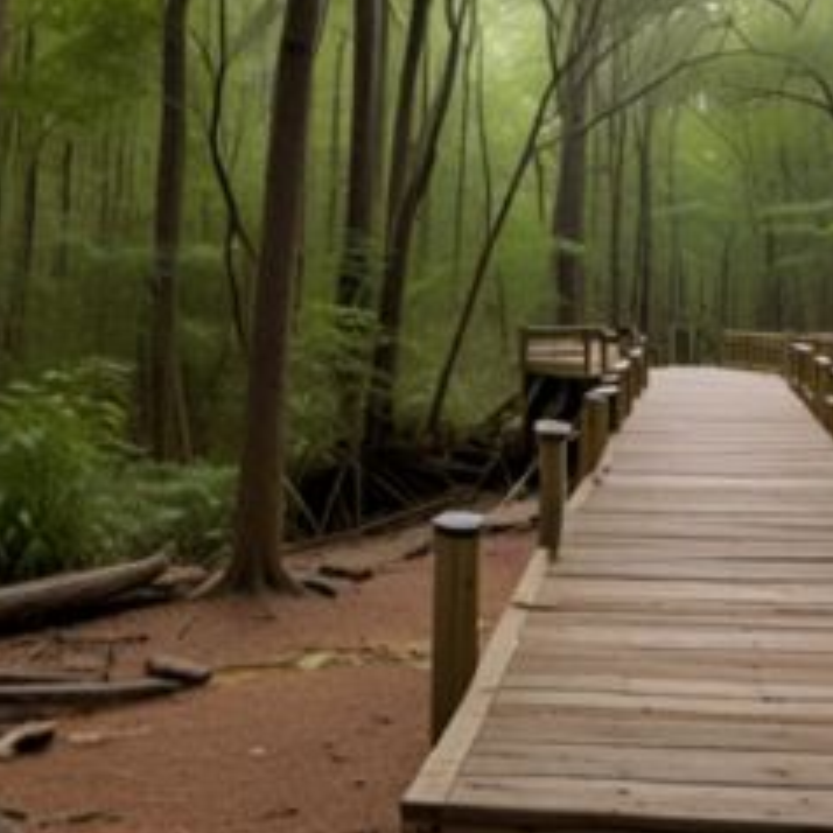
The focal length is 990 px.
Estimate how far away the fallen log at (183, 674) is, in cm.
459.2
